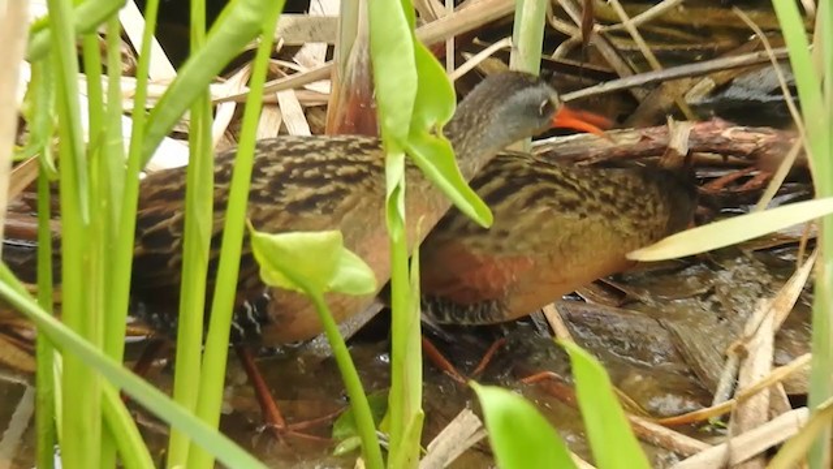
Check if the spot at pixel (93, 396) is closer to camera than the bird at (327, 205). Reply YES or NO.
YES.

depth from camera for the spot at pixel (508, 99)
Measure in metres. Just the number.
0.781

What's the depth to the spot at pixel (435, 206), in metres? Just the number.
0.709

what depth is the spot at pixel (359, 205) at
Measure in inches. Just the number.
27.1

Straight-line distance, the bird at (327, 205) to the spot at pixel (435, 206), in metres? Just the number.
0.047

